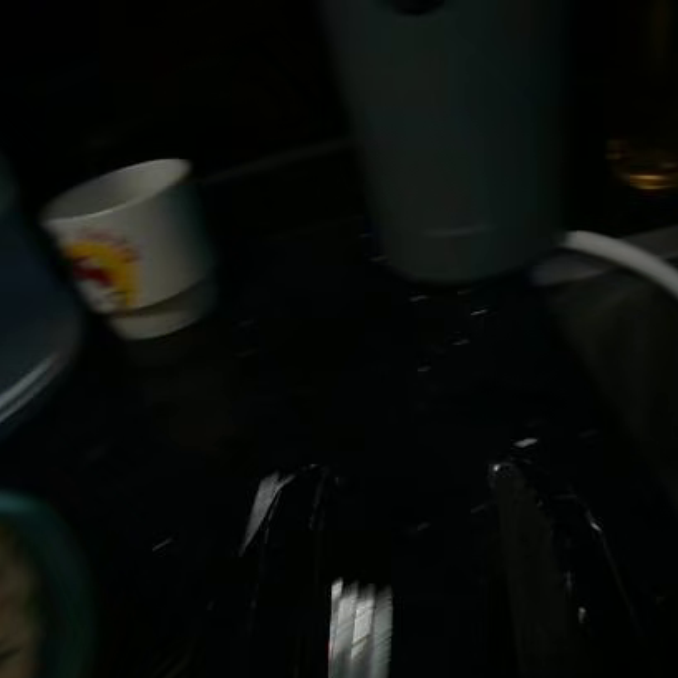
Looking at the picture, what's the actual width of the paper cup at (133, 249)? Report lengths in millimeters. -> 75 mm
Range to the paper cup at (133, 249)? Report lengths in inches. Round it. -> 14 in
